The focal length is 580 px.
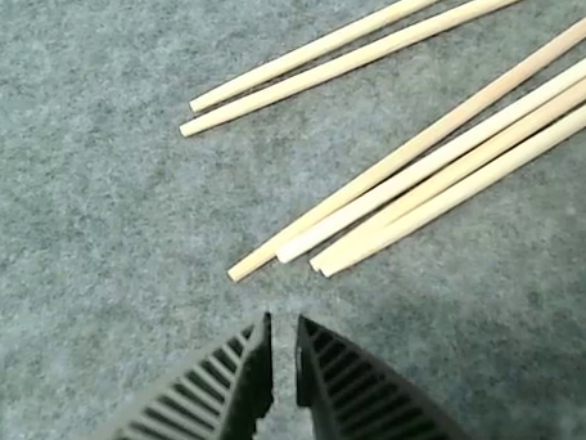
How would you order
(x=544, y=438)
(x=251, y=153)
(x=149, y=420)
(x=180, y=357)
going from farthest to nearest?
(x=251, y=153) → (x=180, y=357) → (x=544, y=438) → (x=149, y=420)

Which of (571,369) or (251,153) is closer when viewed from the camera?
(571,369)

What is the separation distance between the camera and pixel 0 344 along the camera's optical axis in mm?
192

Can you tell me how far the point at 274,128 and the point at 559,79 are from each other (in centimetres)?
9.1

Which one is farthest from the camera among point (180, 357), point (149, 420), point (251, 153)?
point (251, 153)

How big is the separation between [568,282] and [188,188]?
4.75 inches

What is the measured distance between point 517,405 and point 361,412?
0.225 ft

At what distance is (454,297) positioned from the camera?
0.524 feet

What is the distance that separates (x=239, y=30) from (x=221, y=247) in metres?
0.09

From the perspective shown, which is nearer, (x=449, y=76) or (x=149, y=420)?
(x=149, y=420)

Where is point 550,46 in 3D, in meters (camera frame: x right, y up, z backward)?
(0.081, 0.054, -0.180)

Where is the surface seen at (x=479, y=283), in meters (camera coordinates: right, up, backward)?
(0.052, -0.018, -0.159)

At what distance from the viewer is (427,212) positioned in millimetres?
169

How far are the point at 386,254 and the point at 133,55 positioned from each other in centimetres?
12.8

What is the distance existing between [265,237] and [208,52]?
80mm

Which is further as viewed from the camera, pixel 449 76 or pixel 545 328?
pixel 449 76

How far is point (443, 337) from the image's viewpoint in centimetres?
15.6

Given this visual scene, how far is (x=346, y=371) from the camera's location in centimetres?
10.8

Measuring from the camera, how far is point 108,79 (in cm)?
22.5

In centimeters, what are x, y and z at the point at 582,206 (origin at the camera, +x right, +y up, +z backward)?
(8.2, 0.4, -16.0)

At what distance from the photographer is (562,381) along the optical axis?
14.4cm

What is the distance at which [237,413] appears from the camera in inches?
3.90

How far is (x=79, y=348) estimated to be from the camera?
0.603 feet
